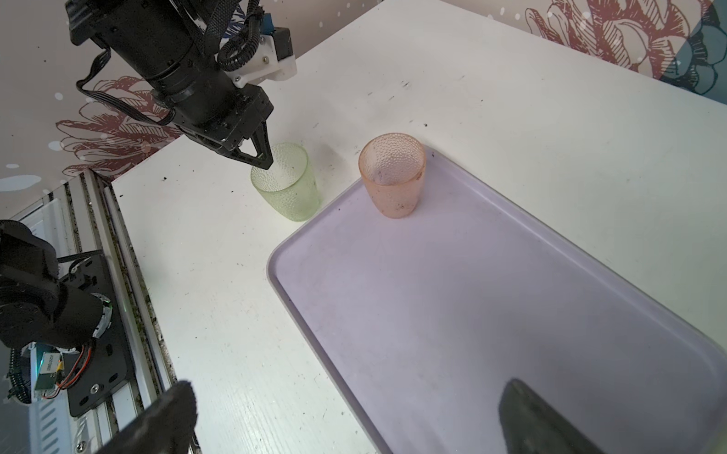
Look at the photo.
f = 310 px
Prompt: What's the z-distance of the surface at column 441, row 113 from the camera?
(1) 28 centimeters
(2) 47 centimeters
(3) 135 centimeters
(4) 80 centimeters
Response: (2)

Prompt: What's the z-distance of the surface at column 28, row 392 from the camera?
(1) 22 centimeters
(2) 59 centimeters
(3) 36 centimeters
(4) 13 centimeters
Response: (3)

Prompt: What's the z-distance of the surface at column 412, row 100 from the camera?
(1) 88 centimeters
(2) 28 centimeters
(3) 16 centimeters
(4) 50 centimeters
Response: (4)

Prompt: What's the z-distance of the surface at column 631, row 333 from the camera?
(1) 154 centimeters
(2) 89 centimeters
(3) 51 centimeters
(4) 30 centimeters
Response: (4)

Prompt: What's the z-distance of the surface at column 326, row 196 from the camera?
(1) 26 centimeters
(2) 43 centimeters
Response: (2)

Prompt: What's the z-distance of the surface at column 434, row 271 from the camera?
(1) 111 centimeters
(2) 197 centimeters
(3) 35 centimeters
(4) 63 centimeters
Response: (3)

